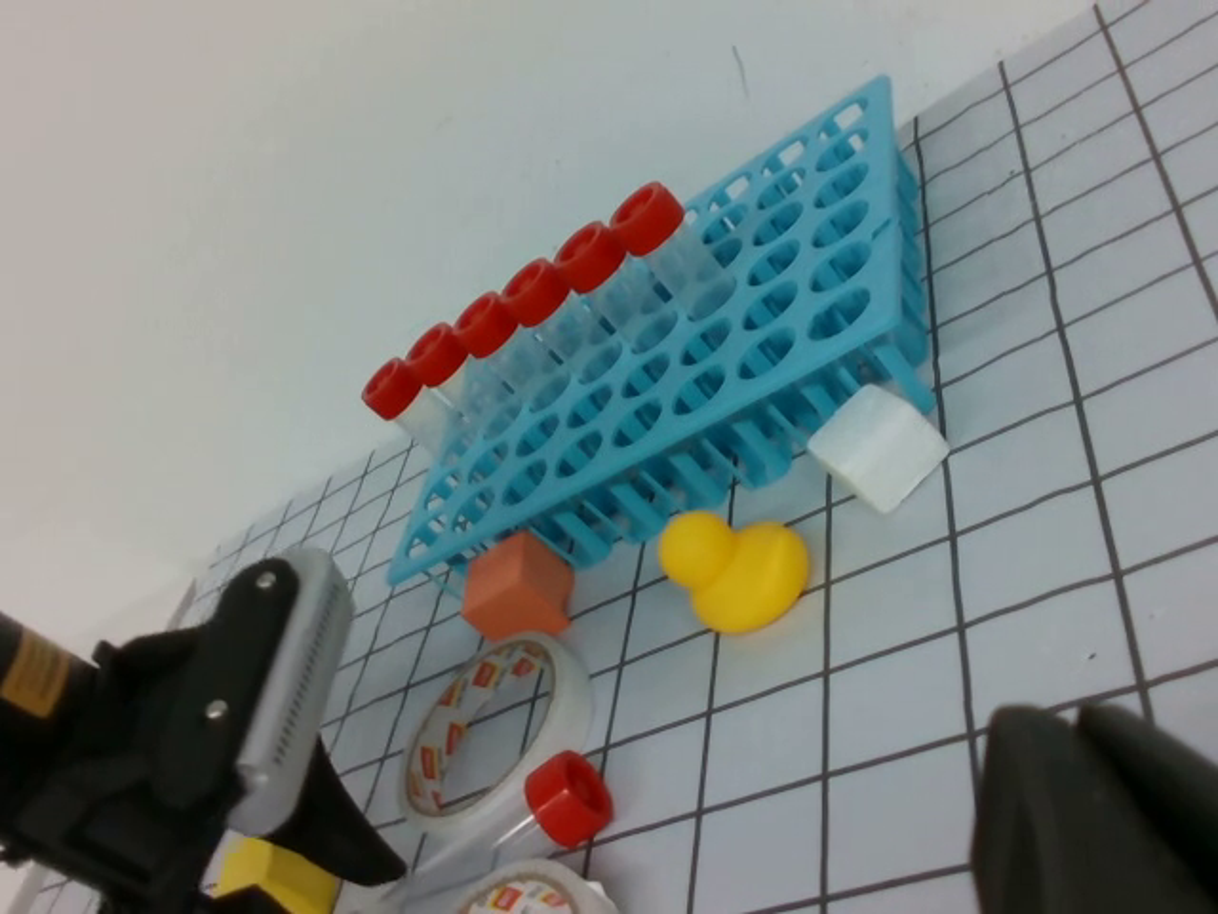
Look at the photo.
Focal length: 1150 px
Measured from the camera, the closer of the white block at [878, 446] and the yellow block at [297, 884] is the white block.
